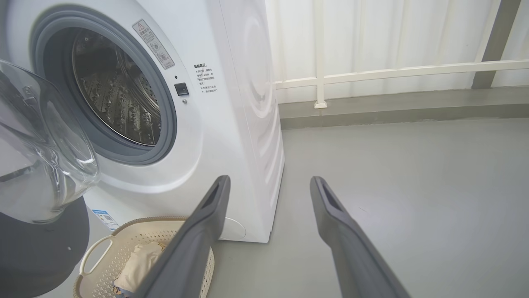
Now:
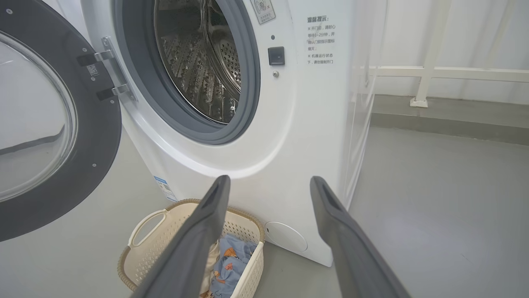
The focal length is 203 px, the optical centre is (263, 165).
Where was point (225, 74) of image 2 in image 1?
[149, 103]
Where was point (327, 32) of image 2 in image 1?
[208, 73]
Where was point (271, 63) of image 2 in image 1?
[179, 94]
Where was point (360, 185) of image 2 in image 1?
[285, 177]
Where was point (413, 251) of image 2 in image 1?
hidden
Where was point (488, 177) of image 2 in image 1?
[373, 151]
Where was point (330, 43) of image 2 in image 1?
[212, 79]
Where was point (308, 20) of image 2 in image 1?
[194, 66]
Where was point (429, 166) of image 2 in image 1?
[333, 151]
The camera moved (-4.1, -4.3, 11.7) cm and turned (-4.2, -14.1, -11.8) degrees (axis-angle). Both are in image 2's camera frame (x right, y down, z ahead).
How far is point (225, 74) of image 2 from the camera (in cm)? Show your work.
Match in image 1: (149, 103)
Lens distortion: small
Without the rotation = (149, 103) rotated by (4.2, 14.1, 11.8) degrees = (220, 77)
Parallax in x = 220 − 225 = -5 px, too small to triangulate
Depth by eye ≈ 70.2 cm
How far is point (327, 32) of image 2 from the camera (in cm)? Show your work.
Match in image 1: (208, 73)
Lens distortion: small
Without the rotation = (208, 73) rotated by (4.2, 14.1, 11.8) degrees = (279, 53)
Parallax in x = 279 − 327 = -48 px
Pixels from centre = 279 − 263 = 16 px
Depth = (focal length × move right − pixels from centre × move ahead) / parallax = (203 × (-4.1) − 16 × 11.7) / (-48) = (-832.3 − 187.2) / (-48) = -1019.5 / (-48) = 21.2 cm
